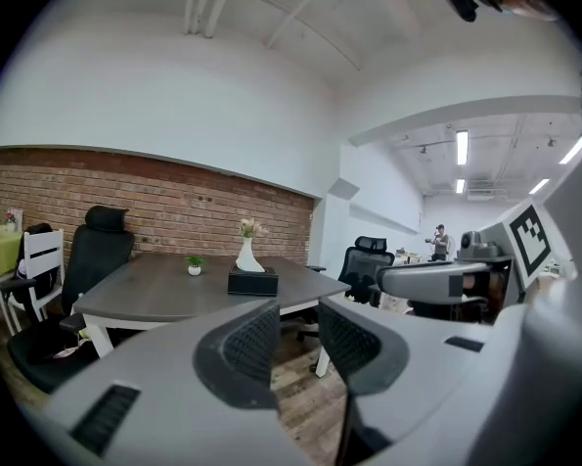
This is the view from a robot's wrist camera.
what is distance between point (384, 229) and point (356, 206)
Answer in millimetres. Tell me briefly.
Taking depth into account, point (384, 229) and point (356, 206) are 1552 millimetres apart.

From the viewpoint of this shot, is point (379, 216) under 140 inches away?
yes

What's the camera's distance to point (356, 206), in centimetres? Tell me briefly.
Point (356, 206) lies at roughly 199.8 centimetres from the camera.

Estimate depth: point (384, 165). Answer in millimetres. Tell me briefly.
Relative to the camera, point (384, 165) sits at a depth of 2499 millimetres.

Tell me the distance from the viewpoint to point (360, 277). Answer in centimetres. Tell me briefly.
The range from the camera to point (360, 277) is 134.6 centimetres.

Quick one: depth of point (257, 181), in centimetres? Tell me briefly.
In camera coordinates, point (257, 181) has a depth of 123.8 centimetres.

